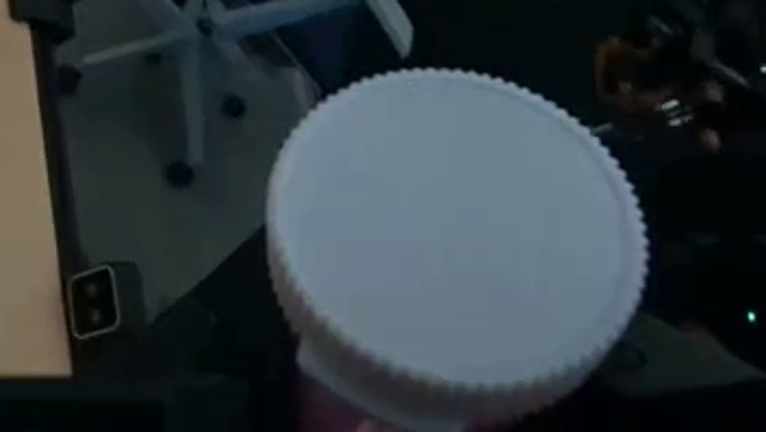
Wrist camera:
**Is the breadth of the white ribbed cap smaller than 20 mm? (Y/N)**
N

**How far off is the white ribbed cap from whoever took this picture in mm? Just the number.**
74

